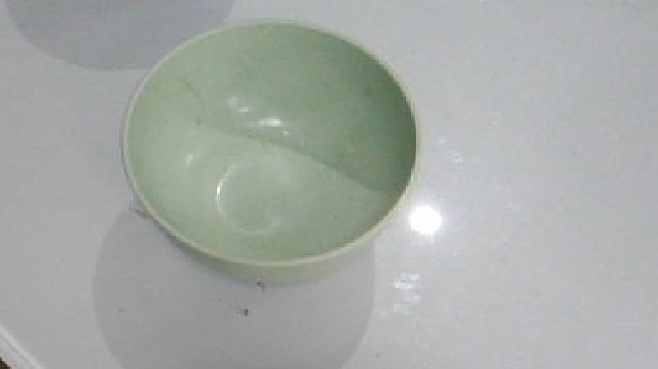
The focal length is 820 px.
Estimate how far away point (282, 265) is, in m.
0.34
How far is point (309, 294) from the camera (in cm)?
39.7
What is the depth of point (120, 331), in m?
0.39
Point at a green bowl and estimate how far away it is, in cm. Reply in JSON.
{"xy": [269, 135], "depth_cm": 41.8}
